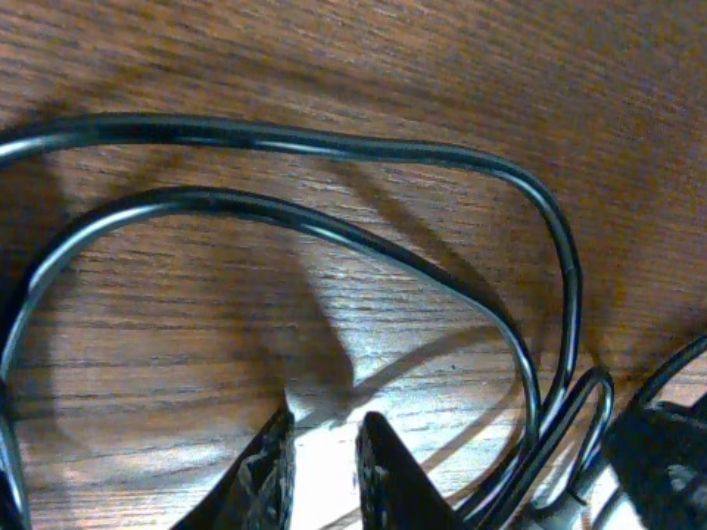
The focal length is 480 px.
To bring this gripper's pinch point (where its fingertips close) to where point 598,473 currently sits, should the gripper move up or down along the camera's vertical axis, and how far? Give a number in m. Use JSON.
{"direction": "down", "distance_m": 0.029}

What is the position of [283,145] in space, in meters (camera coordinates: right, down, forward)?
(-0.011, -0.018, 0.072)

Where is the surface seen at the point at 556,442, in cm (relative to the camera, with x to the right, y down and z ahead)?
(5.5, 4.8, 13.1)

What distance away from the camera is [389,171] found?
8.1 cm

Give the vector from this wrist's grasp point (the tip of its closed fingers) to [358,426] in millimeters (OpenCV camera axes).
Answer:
(6, 1, 9)

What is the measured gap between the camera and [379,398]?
10.3cm

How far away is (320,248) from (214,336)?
0.024 meters

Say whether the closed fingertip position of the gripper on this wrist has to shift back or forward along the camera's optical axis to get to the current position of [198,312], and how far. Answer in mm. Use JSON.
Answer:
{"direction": "back", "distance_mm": 17}

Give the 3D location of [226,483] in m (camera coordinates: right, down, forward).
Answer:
(-0.017, 0.030, 0.064)

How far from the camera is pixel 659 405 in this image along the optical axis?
0.148 m

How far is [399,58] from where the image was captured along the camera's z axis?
7.4 centimetres

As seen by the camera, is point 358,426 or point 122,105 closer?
point 122,105

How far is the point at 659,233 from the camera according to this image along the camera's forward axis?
116 millimetres

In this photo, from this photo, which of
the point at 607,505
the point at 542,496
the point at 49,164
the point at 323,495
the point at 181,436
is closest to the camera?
the point at 49,164

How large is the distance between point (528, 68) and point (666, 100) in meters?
0.037

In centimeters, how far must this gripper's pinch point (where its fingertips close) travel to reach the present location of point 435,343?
2.9

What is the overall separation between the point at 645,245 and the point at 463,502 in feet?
0.268

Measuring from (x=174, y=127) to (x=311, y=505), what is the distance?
0.087 metres

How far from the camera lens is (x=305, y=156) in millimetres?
74

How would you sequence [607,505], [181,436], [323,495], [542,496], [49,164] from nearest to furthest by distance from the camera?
[49,164], [181,436], [323,495], [542,496], [607,505]

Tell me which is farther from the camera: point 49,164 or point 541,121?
point 541,121

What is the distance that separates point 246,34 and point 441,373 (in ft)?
0.254

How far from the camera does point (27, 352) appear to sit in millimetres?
70

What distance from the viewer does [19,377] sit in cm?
7.1

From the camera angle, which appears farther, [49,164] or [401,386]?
[401,386]

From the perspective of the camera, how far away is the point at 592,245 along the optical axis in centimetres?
10.9

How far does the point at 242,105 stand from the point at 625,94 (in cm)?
7.4
